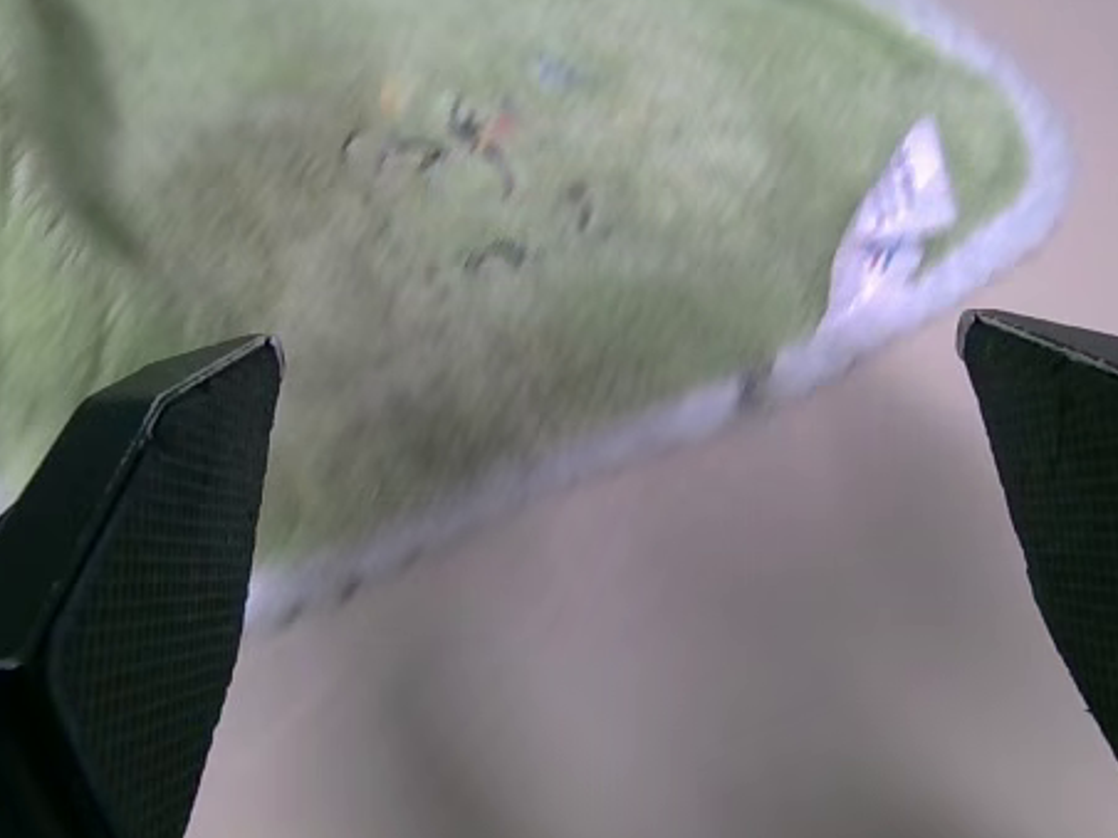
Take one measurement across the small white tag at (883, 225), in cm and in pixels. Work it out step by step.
Real size ≈ 1.5 cm
Edges: (859, 210), (923, 251)
Apparent size = √((923 − 859)² + (251 − 210)²) = 76 px
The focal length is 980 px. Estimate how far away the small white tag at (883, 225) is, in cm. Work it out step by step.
Depth = focal length × real size ÷ apparent size = 980 × 1.5 ÷ 76 = 19.3 cm
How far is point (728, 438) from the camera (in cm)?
15.6
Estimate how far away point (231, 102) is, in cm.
18.9
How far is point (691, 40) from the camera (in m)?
0.22
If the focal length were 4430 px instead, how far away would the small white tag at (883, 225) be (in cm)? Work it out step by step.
Depth = focal length × real size ÷ apparent size = 4430 × 1.5 ÷ 76 = 87.4 cm
